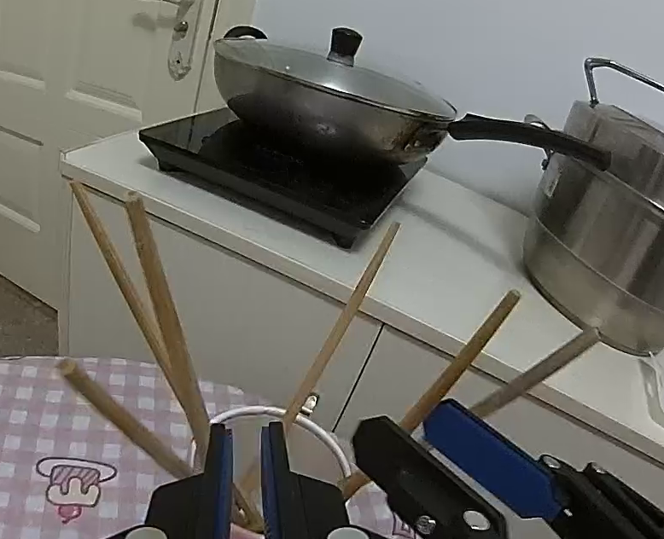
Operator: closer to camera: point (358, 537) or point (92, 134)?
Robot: point (358, 537)
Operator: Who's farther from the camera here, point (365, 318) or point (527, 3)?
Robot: point (527, 3)
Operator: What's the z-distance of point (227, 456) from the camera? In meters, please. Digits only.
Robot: 0.103
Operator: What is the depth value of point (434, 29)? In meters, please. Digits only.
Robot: 0.801
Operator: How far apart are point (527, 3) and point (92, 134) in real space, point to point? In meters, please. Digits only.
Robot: 0.960
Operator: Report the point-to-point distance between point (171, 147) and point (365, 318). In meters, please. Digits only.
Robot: 0.273
